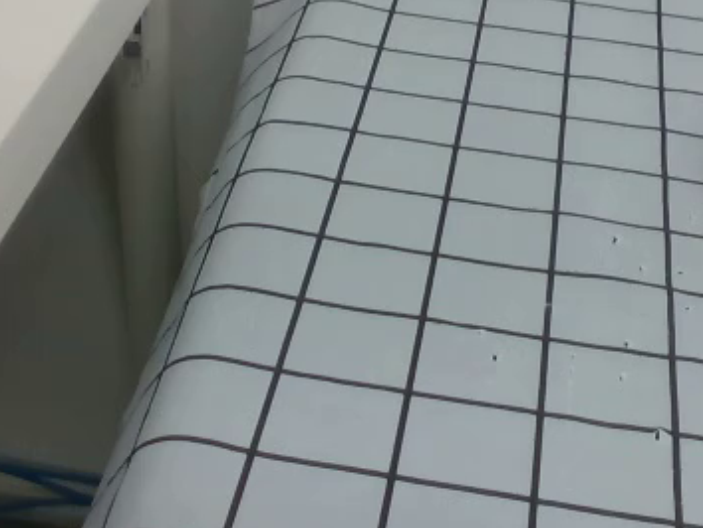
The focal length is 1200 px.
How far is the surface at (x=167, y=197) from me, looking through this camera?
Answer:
838 millimeters
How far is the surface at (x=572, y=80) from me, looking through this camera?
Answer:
612 millimeters
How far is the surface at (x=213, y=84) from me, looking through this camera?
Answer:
816 millimeters
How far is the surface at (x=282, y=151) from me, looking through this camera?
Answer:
551 millimeters
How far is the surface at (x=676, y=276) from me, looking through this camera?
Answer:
494 millimeters
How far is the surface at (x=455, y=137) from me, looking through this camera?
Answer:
566 millimeters
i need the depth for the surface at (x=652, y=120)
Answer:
588 millimeters
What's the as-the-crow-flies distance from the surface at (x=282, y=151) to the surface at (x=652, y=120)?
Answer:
184 millimeters
